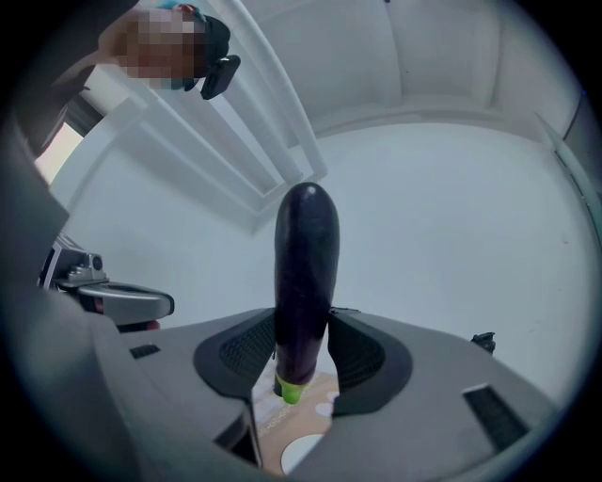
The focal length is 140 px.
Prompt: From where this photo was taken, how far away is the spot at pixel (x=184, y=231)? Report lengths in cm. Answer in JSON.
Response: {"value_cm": 60}

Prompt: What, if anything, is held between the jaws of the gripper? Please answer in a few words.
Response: A dark purple eggplant

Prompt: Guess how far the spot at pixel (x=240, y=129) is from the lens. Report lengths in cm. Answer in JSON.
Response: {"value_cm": 76}

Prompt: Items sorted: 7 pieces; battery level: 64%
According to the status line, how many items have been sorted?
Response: The status line states that 7 pieces have been sorted.

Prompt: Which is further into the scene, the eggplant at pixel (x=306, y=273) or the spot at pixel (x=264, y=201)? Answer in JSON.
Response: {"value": "spot at pixel (x=264, y=201)"}

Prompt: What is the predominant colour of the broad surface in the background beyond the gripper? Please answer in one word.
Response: White

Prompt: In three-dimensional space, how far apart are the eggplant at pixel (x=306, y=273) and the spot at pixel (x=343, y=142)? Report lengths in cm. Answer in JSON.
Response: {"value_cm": 134}

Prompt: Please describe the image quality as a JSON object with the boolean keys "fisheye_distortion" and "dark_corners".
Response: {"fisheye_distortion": true, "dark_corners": true}

